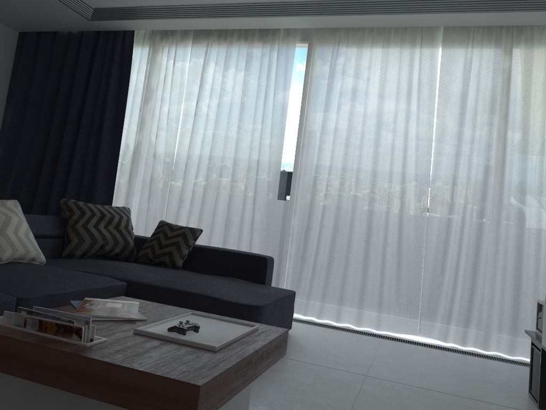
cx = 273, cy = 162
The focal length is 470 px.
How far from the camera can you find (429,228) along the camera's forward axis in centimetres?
377

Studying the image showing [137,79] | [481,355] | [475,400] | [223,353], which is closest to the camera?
[223,353]

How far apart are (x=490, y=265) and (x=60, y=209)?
4.11 m

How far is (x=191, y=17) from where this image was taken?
4396 millimetres

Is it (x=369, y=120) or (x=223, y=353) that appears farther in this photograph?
(x=369, y=120)

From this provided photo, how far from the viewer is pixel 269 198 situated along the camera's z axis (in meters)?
4.28

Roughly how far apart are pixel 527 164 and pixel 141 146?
350cm

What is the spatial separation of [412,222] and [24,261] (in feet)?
9.27

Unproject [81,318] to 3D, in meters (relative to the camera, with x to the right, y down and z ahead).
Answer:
(-0.58, 0.47, 1.42)

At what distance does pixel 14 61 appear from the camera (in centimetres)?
539

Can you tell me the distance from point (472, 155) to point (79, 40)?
13.7 ft

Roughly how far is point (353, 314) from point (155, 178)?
227cm

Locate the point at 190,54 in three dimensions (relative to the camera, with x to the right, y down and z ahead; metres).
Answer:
(-0.85, -1.10, 4.80)

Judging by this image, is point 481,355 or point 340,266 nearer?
point 481,355

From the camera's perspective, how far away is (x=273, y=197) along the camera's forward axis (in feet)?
14.0

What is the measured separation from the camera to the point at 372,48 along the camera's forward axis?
13.6 ft

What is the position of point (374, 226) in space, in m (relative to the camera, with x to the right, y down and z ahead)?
(0.84, 0.52, 3.91)

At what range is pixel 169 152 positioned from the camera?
4684mm

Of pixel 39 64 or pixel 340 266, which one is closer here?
pixel 340 266

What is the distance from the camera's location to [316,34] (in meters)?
4.35

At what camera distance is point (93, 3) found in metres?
4.37

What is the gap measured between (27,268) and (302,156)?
2336 mm

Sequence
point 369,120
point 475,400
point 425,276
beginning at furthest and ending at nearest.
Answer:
1. point 369,120
2. point 425,276
3. point 475,400
